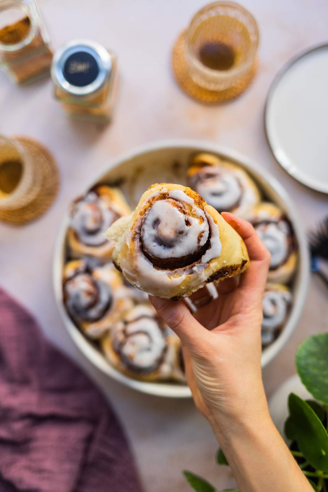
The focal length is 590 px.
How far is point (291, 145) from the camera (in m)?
0.636
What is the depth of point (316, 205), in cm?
64.1
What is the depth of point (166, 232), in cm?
41.0
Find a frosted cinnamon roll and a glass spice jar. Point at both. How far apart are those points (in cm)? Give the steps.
Frosted cinnamon roll: at (175, 243), depth ≈ 41.5 cm
Glass spice jar: at (84, 79), depth ≈ 59.5 cm
Difference across the image ≈ 18.7 cm
Depth difference = 59.5 - 41.5 = 18.0 cm
Total distance = √(difference across the image² + depth difference²) = √(18.7² + 18.0²) = 26.0 cm
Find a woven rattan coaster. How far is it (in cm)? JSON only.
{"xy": [199, 90], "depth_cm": 64.3}
